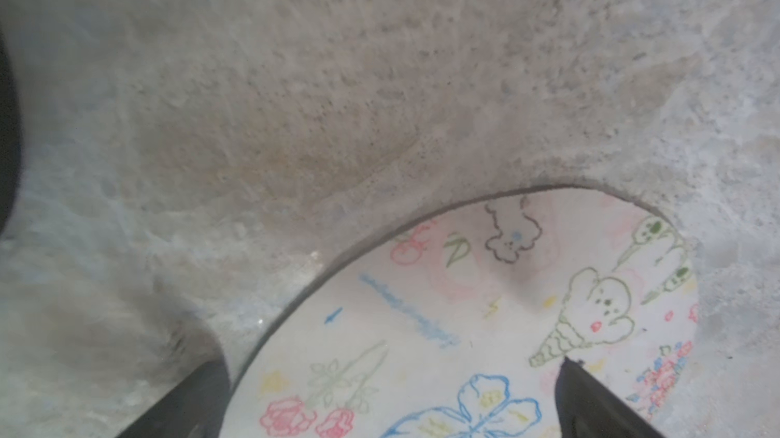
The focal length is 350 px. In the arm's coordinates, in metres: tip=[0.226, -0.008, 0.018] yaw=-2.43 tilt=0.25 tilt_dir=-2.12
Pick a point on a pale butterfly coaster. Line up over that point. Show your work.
Pale butterfly coaster: at (404, 374)
Going straight down, the gripper lands at: (389, 337)
Gap right in the image ≈ 0.005 m
Gap up in the image ≈ -0.016 m
Image right, in the arm's axes = (cos(yaw), sin(yaw)) = (cos(-2.43), sin(-2.43)) = (-0.757, -0.653)
Image up, in the arm's axes = (-sin(yaw), cos(yaw)) = (0.653, -0.757)
Move = gap right × image right + gap up × image up = 0.005 × (-0.757, -0.653) + (-0.016) × (0.653, -0.757) = (-0.014, 0.009) m
New position = tip + move = (0.226, -0.008) + (-0.014, 0.009) = (0.212, 0.001) m
Distance to move = √((-0.014)² + 0.009²) = 0.017 m
Lined up already (within 0.02 m)? 0.017 < 0.02, so yes
